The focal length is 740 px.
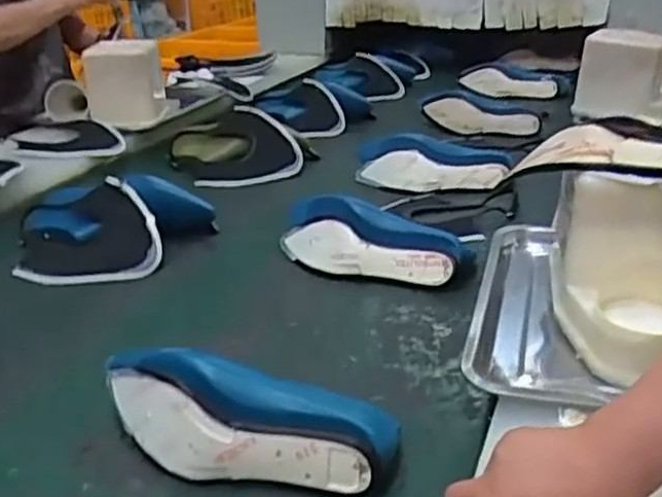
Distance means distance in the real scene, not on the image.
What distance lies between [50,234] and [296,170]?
1.604 ft

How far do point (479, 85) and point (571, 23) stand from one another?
374 millimetres

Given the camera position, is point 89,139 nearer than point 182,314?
No

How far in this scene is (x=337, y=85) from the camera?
1966 millimetres

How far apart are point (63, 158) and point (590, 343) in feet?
3.698

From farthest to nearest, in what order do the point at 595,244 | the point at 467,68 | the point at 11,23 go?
the point at 467,68 → the point at 11,23 → the point at 595,244

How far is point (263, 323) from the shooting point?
92.9cm

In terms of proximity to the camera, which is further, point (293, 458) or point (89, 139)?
point (89, 139)

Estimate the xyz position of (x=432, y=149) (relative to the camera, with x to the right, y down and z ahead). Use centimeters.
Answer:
(18.8, -18.3, 135.5)

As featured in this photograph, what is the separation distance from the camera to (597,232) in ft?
2.245

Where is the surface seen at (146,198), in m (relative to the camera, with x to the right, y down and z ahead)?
(-0.282, -0.077, 1.144)

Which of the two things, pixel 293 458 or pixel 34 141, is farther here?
pixel 34 141

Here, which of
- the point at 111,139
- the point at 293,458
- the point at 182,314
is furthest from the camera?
the point at 111,139

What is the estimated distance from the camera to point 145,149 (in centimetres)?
158.2

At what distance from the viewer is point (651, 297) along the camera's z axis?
2.252 feet

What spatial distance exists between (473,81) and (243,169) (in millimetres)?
977

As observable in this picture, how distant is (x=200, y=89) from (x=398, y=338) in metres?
1.366

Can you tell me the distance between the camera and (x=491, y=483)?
1.628 feet

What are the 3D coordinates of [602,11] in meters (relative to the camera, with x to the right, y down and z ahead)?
(0.811, -0.706, 2.152)

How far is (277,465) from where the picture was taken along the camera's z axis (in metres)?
0.624

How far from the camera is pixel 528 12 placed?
2176 millimetres

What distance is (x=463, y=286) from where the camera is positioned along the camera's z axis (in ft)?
3.135

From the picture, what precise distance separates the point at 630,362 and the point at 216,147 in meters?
1.038
